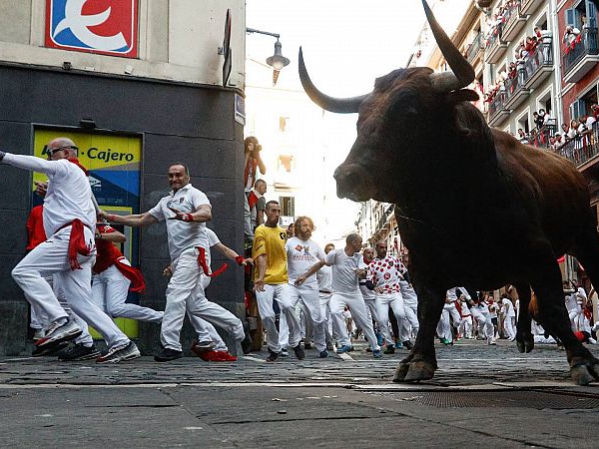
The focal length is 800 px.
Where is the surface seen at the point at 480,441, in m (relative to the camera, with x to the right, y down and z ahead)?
(0.48, 0.58, 2.14)

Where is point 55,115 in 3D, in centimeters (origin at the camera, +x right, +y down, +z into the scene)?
(-336, -150, 1102)

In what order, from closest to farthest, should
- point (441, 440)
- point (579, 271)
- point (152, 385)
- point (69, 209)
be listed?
point (441, 440) → point (152, 385) → point (69, 209) → point (579, 271)

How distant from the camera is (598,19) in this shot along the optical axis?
30.8 metres

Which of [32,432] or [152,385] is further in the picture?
[152,385]

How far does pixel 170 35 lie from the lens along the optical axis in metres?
11.7

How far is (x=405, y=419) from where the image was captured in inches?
107

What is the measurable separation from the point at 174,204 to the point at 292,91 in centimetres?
5658

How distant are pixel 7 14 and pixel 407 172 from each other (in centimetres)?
809

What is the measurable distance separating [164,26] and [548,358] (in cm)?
702

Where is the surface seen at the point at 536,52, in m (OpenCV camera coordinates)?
(10.56, -7.67, 35.95)

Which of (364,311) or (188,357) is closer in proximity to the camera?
(188,357)

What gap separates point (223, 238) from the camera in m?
11.6

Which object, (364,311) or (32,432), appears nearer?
(32,432)

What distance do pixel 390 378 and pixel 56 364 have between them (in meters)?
3.52

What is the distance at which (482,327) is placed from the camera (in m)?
29.7

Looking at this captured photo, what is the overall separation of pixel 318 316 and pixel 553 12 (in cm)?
2843

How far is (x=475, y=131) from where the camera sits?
16.0 feet

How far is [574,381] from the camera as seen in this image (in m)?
4.77

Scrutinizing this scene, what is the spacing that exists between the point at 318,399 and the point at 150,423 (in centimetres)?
103

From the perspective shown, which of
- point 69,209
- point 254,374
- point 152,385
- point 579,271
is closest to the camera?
point 152,385

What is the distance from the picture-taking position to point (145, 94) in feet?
37.7

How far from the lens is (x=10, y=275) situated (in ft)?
34.4
